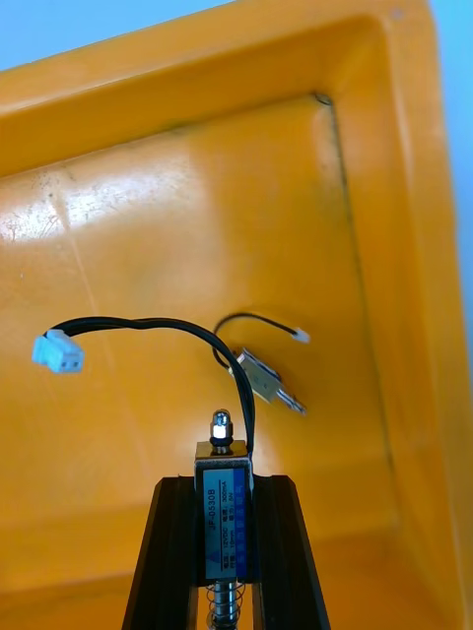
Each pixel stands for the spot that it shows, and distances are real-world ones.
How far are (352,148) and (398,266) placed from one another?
0.219 ft

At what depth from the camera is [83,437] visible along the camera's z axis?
245 mm

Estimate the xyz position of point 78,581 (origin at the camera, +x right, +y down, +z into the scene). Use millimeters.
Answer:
(-104, 194, 268)

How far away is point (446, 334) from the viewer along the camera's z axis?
0.16 metres

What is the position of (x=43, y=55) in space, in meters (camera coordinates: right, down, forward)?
(-0.095, -0.130, 0.199)

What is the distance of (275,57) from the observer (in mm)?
150

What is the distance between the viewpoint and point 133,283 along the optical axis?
8.75 inches

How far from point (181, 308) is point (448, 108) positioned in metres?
0.18

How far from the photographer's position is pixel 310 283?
0.717 feet

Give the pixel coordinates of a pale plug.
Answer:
[57,351]

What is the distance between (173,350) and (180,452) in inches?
2.65

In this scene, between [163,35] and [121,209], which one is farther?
[121,209]

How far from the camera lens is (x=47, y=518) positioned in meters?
0.26

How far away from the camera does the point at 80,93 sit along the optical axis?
141 mm

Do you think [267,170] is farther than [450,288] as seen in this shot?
Yes

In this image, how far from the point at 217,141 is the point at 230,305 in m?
0.09

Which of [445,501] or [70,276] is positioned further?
[70,276]

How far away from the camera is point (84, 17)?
0.637ft
